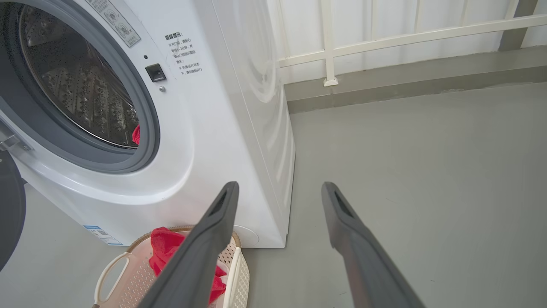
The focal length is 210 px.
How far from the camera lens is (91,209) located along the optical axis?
53.6 cm

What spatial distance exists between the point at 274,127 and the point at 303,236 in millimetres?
305

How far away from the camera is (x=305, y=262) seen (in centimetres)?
52.1

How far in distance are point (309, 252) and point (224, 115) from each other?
40.9cm

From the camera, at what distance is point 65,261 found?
0.720 meters

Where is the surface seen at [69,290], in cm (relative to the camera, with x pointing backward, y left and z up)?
(-62.0, 63.7, -36.9)

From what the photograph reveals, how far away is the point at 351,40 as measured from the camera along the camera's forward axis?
1057 millimetres

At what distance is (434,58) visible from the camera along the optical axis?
108.5cm

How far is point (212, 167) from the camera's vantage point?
370mm

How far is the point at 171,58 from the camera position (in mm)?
254

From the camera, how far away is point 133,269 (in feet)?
1.625

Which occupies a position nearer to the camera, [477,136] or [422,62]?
[477,136]

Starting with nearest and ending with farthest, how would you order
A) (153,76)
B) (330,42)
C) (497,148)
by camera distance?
1. (153,76)
2. (497,148)
3. (330,42)

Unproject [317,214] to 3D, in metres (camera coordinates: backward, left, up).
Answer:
(-0.620, -0.131, -0.126)

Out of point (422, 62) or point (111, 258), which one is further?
point (422, 62)

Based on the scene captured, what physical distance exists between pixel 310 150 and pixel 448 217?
1.644ft

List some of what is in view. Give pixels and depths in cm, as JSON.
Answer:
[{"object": "white railing", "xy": [384, 40], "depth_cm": 101.9}]

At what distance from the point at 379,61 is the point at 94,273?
5.173 ft
